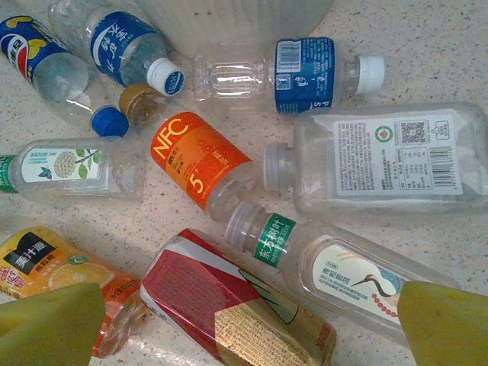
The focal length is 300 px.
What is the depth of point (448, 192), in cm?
20.4
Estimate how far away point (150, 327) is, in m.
0.27
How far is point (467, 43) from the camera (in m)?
0.28
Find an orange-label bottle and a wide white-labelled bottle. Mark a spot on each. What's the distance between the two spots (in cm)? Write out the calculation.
Orange-label bottle: at (195, 155), depth ~ 23.0 cm
Wide white-labelled bottle: at (414, 158), depth ~ 21.5 cm
Difference across the image ~ 16.1 cm
Depth difference = 23.0 - 21.5 = 1.5 cm
Distance = sqrt(difference across the image**2 + depth difference**2) = sqrt(16.1**2 + 1.5**2) = 16.2 cm
